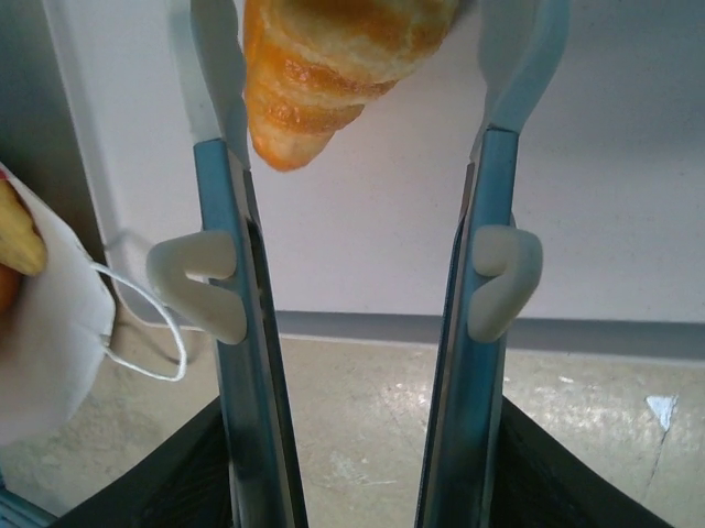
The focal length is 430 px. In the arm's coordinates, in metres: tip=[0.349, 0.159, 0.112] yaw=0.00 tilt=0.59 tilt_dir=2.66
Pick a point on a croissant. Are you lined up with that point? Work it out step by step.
Croissant: pixel (331, 66)
Going straight down, the gripper lands at: (359, 408)
Error right in the picture ≈ -0.032 m
Error up in the picture ≈ 0.081 m
Picture right, in the arm's axes = (cos(yaw), sin(yaw)) = (cos(0.00), sin(0.00)) = (1.000, 0.000)
Picture up, in the arm's axes = (-sin(yaw), cos(yaw)) = (0.000, 1.000)
Move = error right * picture right + error up * picture up = -0.032 * (1.000, 0.000) + 0.081 * (0.000, 1.000) = (-0.032, 0.081) m
Goal = tip + move = (0.349, 0.159) + (-0.032, 0.081) = (0.317, 0.240) m
Distance to move = sqrt((-0.032)^2 + 0.081^2) = 0.087 m
Lined up (within 0.02 m)? 0.087 >= 0.02, so no
